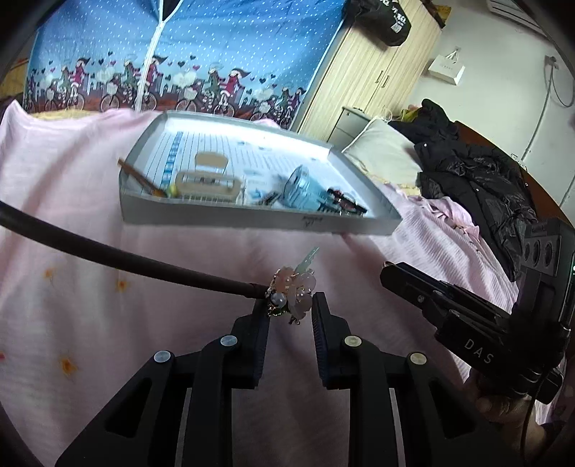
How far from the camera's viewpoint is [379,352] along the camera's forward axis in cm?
6.9

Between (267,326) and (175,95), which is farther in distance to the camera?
(175,95)

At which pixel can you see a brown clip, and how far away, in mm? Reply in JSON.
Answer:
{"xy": [138, 176], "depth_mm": 163}

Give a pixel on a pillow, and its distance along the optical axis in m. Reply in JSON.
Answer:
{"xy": [384, 154], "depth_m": 0.726}

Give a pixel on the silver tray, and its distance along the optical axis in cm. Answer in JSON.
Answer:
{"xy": [251, 219], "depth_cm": 19.9}

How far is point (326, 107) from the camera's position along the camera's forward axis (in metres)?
1.05

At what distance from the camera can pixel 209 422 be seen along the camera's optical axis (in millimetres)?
41

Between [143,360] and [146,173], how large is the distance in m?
0.20

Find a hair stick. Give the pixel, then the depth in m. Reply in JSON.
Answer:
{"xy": [291, 291], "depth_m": 0.113}

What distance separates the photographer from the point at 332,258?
224 millimetres

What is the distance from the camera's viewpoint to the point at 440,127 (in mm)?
807

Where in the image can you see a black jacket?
(478, 179)

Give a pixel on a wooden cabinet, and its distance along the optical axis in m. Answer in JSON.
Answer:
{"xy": [370, 79], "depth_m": 0.967}

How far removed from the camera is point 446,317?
0.10m

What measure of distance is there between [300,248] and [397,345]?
13.2cm

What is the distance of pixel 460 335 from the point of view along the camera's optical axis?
83mm

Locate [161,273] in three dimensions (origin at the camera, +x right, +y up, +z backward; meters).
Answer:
(-0.043, -0.011, -0.065)

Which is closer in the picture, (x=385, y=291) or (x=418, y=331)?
(x=418, y=331)

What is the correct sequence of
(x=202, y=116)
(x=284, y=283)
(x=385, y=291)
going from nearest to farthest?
1. (x=284, y=283)
2. (x=385, y=291)
3. (x=202, y=116)

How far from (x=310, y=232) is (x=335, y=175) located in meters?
0.21

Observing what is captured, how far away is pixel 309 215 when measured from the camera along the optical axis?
0.21 metres

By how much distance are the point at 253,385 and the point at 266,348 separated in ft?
0.22

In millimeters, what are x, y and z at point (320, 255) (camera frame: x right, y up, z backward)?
(32, -14, -220)
